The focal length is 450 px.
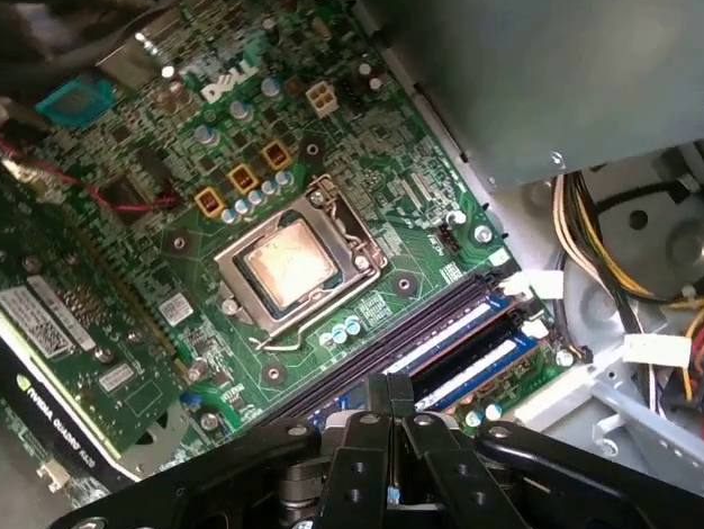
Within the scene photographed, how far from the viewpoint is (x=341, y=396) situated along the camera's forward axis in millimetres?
201

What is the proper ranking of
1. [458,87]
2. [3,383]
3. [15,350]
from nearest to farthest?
[15,350] < [458,87] < [3,383]

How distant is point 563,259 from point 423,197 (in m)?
0.075

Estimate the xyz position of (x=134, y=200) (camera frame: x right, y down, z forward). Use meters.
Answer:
(-0.099, -0.029, 0.200)

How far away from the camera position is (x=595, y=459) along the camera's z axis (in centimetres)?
9.6

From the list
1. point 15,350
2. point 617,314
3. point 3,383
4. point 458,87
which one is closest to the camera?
point 15,350

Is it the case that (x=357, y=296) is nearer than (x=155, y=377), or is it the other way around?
(x=155, y=377)

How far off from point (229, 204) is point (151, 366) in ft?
0.255

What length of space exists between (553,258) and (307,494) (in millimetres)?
166

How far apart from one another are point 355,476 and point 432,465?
1.7 centimetres

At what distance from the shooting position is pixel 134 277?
0.207 metres

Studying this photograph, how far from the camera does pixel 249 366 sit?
0.211m

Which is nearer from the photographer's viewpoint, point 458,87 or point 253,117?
point 458,87

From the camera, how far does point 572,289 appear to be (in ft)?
0.725

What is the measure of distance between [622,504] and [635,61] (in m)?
0.087

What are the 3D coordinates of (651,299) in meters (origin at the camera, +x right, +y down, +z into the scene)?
(0.139, 0.016, 0.205)

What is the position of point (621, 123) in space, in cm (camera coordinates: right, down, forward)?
(6.4, -3.3, 10.5)

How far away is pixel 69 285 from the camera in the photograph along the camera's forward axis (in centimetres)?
16.9

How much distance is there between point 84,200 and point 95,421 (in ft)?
0.361

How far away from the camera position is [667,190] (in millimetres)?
217

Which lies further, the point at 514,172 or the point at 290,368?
the point at 290,368

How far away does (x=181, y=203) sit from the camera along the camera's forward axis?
0.669 ft

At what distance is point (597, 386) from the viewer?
0.210m
